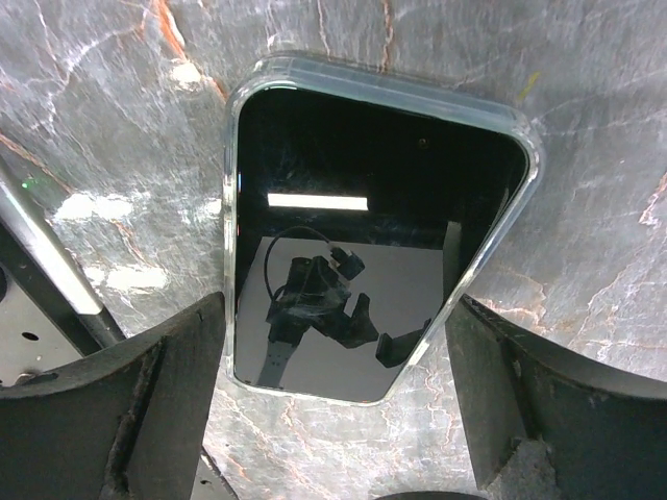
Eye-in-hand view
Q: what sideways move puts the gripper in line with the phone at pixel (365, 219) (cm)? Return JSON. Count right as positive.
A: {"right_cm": 0.9}
